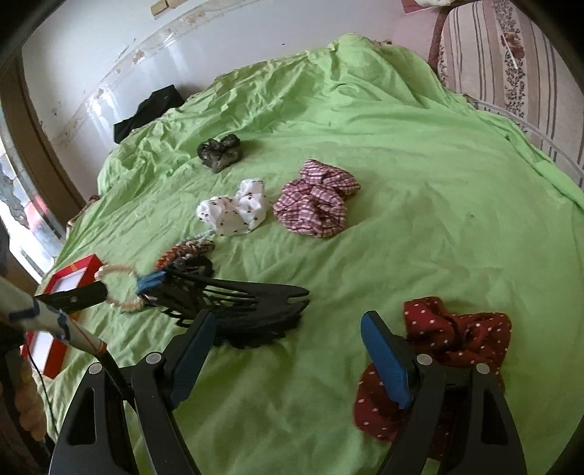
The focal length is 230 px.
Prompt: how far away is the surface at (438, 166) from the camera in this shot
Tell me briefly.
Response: The depth of the surface at (438, 166) is 20.5 centimeters.

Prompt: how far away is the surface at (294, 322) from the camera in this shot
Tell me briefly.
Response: The depth of the surface at (294, 322) is 15.3 centimeters.

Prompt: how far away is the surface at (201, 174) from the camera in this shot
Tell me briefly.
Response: The depth of the surface at (201, 174) is 43.6 centimeters.

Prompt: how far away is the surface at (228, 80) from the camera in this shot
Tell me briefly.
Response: The depth of the surface at (228, 80) is 43.4 centimeters.

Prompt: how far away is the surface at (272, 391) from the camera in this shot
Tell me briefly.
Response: The depth of the surface at (272, 391) is 12.0 centimeters.

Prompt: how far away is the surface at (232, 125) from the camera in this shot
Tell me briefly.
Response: The depth of the surface at (232, 125) is 46.4 centimeters.

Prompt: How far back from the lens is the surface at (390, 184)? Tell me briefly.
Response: The surface at (390, 184) lies at roughly 21.5 centimeters from the camera.

